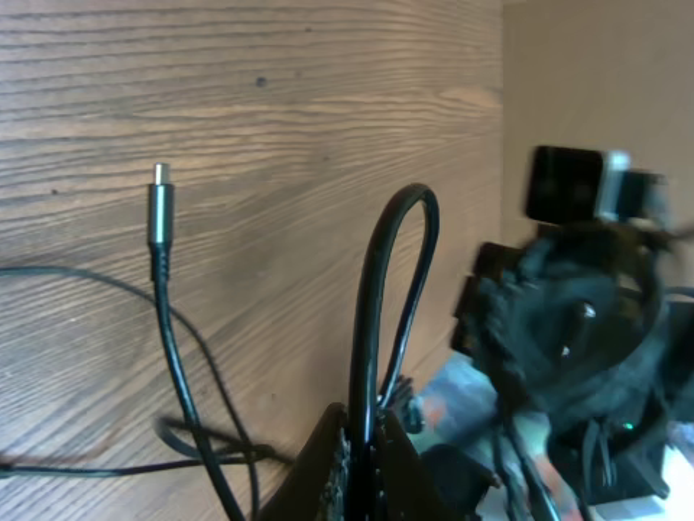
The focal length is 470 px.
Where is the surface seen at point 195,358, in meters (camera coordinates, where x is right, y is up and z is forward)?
(-0.117, -0.076, 0.370)

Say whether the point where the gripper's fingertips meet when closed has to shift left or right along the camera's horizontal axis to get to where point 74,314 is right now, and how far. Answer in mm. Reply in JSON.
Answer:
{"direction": "left", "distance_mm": 170}

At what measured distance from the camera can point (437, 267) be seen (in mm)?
699

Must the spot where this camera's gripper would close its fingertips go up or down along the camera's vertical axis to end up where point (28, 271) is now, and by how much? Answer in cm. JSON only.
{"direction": "up", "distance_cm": 2.8}

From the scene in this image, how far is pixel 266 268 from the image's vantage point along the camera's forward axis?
1.380 feet

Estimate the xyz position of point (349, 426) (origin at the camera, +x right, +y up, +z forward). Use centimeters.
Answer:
(0.0, -2.9, 8.2)

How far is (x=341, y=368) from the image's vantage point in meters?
0.53

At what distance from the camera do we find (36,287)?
0.28 meters

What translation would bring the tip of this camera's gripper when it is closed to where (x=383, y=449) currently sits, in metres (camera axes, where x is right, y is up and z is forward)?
(0.003, 0.005, -0.024)

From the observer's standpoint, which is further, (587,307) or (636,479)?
(636,479)

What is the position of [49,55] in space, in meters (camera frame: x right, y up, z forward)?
(-0.165, 0.114, 0.266)

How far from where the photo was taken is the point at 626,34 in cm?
69.8

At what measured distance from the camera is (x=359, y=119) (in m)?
0.50

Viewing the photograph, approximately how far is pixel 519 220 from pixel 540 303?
0.74 metres

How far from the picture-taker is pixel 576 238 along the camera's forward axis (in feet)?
0.67

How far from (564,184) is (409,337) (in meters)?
0.44

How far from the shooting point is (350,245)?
51.8 centimetres

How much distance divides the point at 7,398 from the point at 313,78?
1.110ft

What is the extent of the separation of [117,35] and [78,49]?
2.7 cm

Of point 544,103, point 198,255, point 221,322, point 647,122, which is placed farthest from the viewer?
point 544,103

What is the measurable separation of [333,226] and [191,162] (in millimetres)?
177

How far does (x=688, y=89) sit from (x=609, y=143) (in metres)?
0.13

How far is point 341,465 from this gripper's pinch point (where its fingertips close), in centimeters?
2.3

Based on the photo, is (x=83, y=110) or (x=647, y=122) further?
(x=647, y=122)

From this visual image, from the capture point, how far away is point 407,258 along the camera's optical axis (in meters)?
0.62

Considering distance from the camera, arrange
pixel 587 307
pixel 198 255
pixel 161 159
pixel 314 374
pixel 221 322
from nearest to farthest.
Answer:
pixel 587 307 < pixel 161 159 < pixel 198 255 < pixel 221 322 < pixel 314 374

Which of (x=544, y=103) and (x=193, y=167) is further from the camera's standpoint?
(x=544, y=103)
